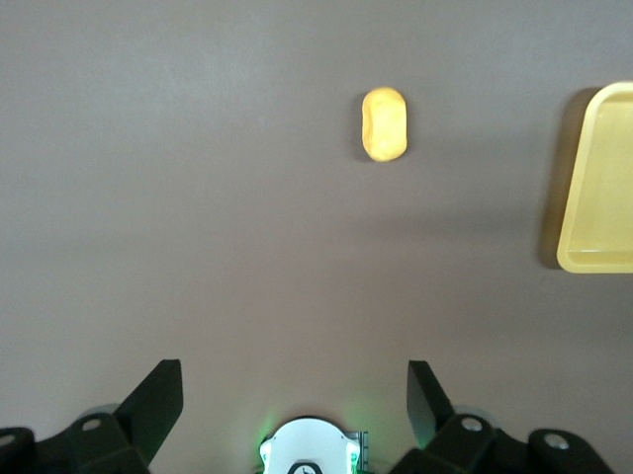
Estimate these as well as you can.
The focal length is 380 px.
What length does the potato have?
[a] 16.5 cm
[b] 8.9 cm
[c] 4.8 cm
b

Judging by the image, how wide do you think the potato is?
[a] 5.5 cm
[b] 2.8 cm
a

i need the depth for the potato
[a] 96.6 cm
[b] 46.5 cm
b

